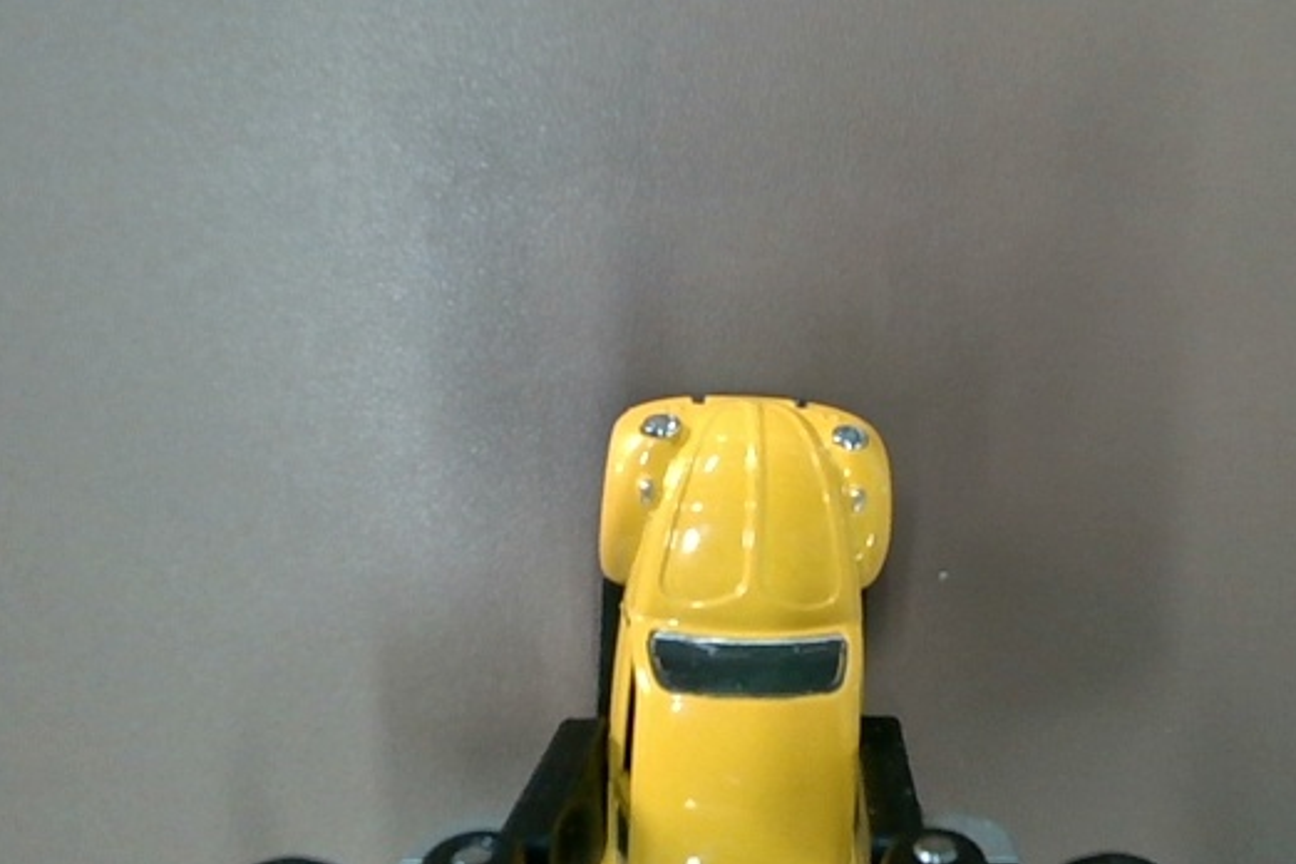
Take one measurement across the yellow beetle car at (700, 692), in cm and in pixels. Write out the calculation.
Actual size ≈ 3.7 cm
Opposite edges: (611, 690), (859, 697)
Size in the image = √((859 - 611)² + (697 - 690)²) = 248 px
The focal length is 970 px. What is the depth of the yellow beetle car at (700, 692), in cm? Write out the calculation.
Distance = focal length × actual size / size in the image = 970 × 3.7 / 248 = 14.5 cm
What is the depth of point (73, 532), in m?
0.160
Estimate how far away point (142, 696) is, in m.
0.164
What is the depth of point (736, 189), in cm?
17.1
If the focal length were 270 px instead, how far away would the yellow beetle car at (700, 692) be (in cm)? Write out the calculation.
Distance = focal length × actual size / size in the image = 270 × 3.7 / 248 = 4.0 cm
